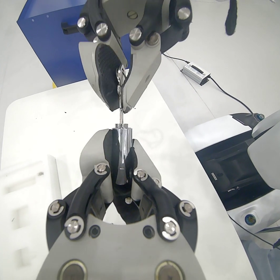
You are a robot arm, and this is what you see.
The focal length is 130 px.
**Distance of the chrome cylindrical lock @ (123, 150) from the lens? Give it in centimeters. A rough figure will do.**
Roughly 11 cm.

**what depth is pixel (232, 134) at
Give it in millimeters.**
Roughly 740 mm.

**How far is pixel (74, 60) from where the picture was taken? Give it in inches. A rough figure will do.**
Roughly 19 in.

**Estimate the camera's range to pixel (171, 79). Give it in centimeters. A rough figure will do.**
Roughly 142 cm.

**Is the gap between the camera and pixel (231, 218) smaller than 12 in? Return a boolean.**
False

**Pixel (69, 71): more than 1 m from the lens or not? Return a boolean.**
False

